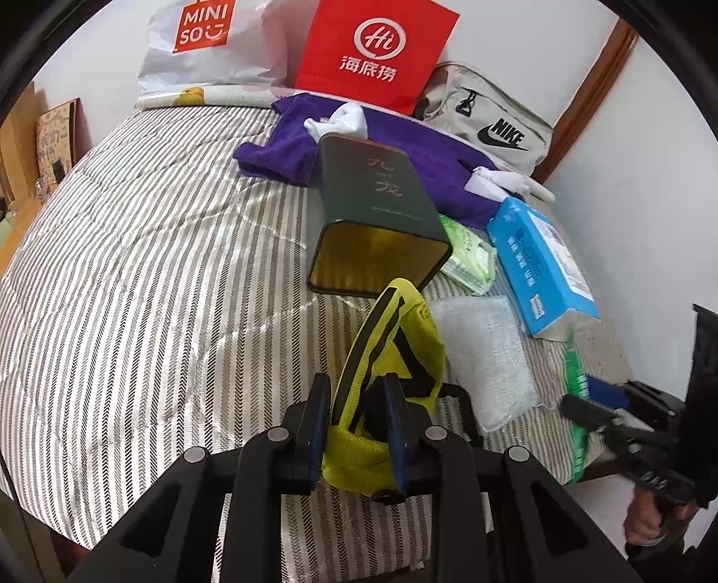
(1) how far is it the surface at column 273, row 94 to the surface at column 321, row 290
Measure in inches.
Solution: 13.3 inches or so.
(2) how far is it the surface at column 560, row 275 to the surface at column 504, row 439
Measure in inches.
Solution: 6.2 inches or so.
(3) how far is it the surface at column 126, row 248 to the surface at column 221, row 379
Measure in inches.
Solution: 5.0 inches or so.
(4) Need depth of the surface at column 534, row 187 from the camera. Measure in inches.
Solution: It's roughly 19.5 inches from the lens.
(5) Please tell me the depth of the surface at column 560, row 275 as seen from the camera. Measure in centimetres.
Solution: Maybe 20.4 centimetres.
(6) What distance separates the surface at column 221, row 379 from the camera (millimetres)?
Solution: The surface at column 221, row 379 sits about 131 millimetres away.
